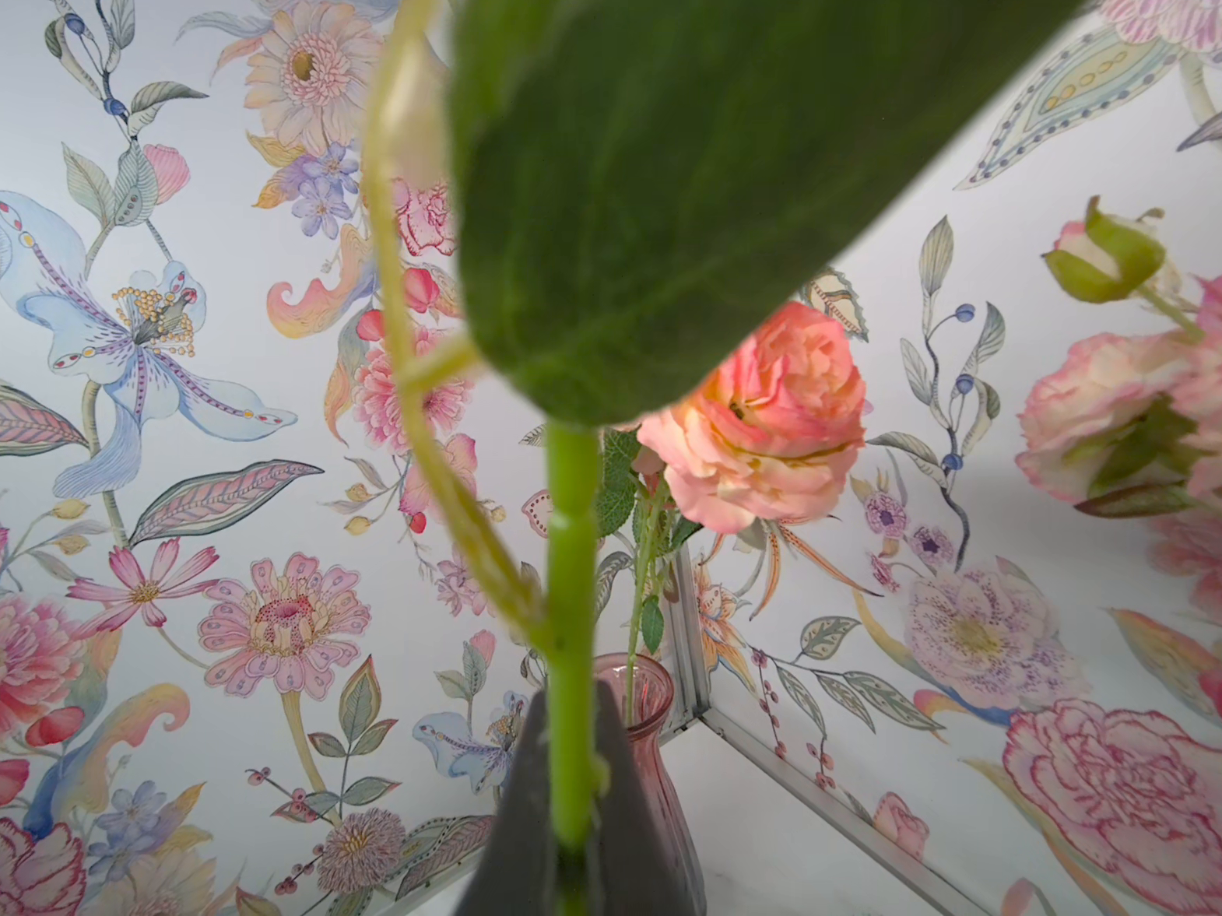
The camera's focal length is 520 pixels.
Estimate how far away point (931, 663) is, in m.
0.44
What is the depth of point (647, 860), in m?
0.06
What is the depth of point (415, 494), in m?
0.57
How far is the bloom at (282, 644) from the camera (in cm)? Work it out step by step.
Actual size ≈ 12.3 cm
Edge pixels: (281, 692), (286, 564)
Size in the image = sqrt((286 - 281)^2 + (692 - 564)^2) = 128 px
Distance = focal length * actual size / size in the image = 520 * 12.3 / 128 = 50.0 cm
